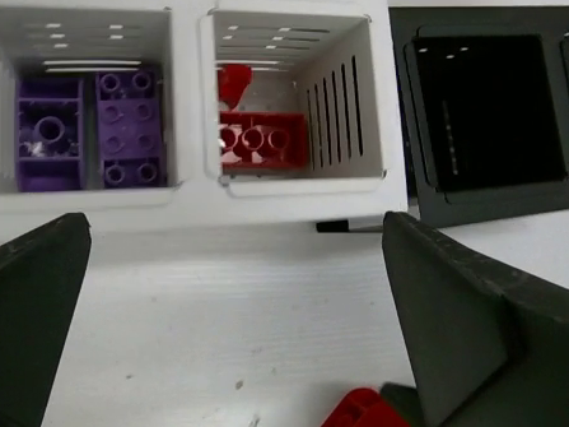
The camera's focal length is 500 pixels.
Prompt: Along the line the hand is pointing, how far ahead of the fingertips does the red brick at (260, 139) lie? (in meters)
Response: 0.126 m

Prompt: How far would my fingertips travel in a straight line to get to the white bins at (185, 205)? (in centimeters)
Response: 5.5 cm

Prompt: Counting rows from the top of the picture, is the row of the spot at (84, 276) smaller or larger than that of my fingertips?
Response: larger

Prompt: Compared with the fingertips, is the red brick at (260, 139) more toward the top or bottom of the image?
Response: top

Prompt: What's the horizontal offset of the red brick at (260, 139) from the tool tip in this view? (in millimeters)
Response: right 11 mm

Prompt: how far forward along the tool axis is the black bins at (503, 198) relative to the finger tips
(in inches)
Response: 2.2 in

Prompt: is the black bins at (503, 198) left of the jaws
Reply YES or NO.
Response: NO

